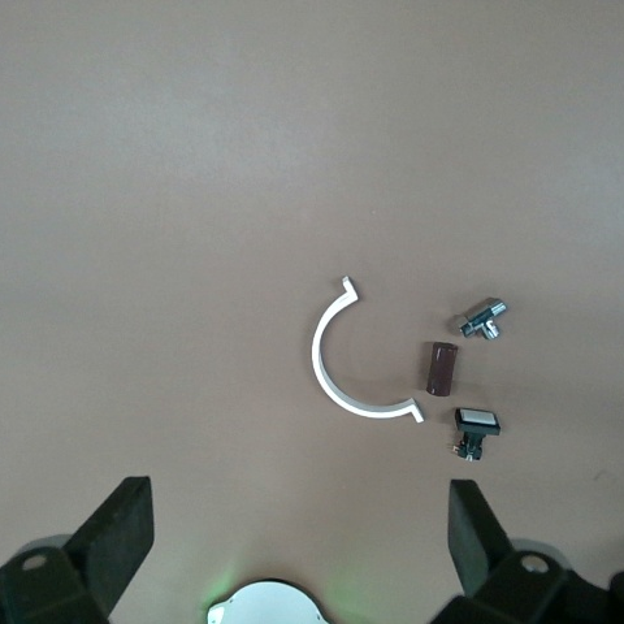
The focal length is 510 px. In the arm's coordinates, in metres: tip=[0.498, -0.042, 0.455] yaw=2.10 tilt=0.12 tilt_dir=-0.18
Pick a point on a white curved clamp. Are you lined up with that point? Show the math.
White curved clamp: pixel (349, 298)
Going straight down, the gripper lands at: (351, 304)
Gap right in the image ≈ -0.003 m
Gap up in the image ≈ 0.007 m
Image right, in the arm's axes = (cos(yaw), sin(yaw)) = (cos(2.10), sin(2.10)) = (-0.505, 0.863)
Image up, in the arm's axes = (-sin(yaw), cos(yaw)) = (-0.863, -0.505)
Move = gap right × image right + gap up × image up = -0.003 × (-0.505, 0.863) + 0.007 × (-0.863, -0.505) = (-0.005, -0.006) m
New position = tip + move = (0.498, -0.042) + (-0.005, -0.006) = (0.493, -0.048) m
Length of the move = √((-0.005)² + (-0.006)²) = 0.008 m
Lined up (within 0.02 m)? 0.008 < 0.02, so yes
